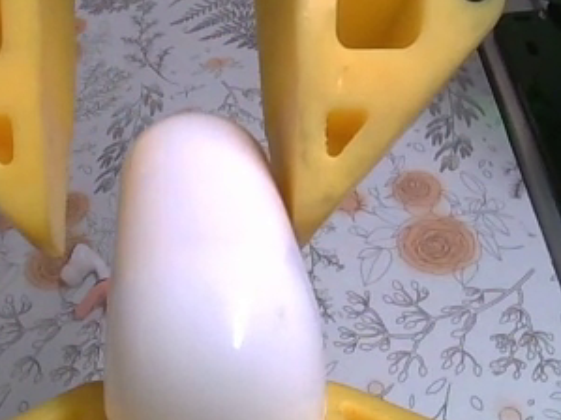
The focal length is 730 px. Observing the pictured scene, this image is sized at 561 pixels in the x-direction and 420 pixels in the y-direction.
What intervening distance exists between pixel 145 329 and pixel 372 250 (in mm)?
326

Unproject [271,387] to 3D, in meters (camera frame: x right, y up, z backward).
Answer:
(-0.001, -0.015, -0.064)

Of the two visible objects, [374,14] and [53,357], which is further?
[53,357]

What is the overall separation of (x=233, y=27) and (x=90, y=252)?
0.783ft

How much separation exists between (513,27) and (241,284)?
0.47 metres

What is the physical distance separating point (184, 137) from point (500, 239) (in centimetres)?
32.4

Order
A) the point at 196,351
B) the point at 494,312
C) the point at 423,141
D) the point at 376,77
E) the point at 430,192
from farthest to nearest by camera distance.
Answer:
the point at 423,141
the point at 430,192
the point at 494,312
the point at 376,77
the point at 196,351

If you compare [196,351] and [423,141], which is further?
[423,141]

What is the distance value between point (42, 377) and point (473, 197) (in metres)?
0.24

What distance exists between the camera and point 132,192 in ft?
0.26

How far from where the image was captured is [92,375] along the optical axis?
346 millimetres

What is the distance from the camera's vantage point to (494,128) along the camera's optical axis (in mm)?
442

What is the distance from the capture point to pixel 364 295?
0.37 meters

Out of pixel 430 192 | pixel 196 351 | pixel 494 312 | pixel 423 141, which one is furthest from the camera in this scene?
pixel 423 141

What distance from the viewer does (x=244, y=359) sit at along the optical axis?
6.3 centimetres

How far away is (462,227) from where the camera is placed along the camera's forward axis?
0.39m

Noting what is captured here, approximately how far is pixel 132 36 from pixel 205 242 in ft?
1.70

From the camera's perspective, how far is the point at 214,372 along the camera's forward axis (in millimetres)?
62

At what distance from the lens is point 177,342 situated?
0.06 m

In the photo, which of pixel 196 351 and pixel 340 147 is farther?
pixel 340 147

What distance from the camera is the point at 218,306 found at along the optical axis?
65 millimetres

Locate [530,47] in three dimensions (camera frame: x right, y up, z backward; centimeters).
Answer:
(16.0, 10.5, -48.3)

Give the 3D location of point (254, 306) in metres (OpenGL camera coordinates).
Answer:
(-0.002, -0.009, -0.066)
